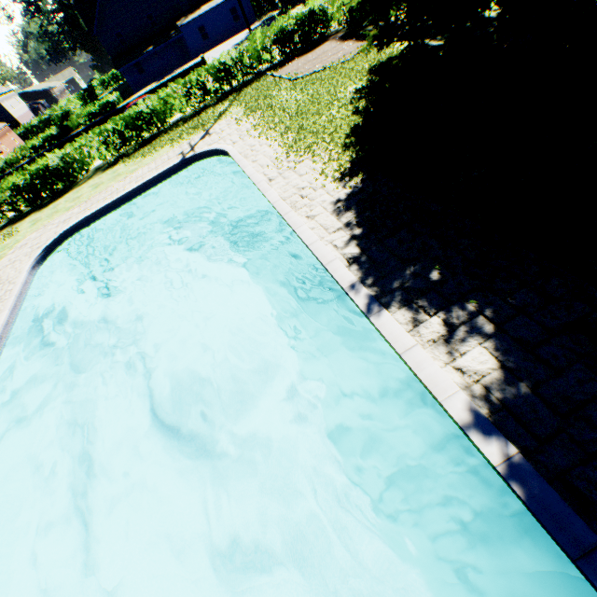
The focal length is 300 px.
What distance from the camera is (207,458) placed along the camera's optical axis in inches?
276

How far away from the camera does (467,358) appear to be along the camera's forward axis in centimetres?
406

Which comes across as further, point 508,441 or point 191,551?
point 191,551

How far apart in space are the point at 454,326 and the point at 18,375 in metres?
12.7

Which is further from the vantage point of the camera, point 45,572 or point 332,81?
point 332,81

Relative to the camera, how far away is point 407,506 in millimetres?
5035

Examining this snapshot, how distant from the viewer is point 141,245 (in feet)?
52.3

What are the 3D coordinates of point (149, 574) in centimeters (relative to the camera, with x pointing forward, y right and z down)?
(586, -292, 541)

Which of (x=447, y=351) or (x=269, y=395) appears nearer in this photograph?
(x=447, y=351)

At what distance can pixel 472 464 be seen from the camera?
430cm

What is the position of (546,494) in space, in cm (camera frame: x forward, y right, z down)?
(296, 246, 195)

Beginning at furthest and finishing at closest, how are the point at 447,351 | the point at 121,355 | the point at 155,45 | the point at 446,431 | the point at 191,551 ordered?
the point at 155,45 > the point at 121,355 > the point at 191,551 > the point at 446,431 > the point at 447,351

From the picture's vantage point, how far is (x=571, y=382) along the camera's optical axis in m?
3.48

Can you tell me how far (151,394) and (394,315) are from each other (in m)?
7.83

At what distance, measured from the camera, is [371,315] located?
498 cm

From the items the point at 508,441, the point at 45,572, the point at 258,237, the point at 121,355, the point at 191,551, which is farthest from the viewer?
the point at 258,237

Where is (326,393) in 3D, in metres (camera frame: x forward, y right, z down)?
(6.95, 0.64, 2.20)

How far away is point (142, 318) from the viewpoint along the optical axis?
12164 millimetres

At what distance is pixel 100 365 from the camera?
11.1m

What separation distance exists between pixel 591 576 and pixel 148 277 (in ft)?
51.4

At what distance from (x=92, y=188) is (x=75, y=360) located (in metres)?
10.5

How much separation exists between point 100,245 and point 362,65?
1512cm

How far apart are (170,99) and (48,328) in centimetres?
1542
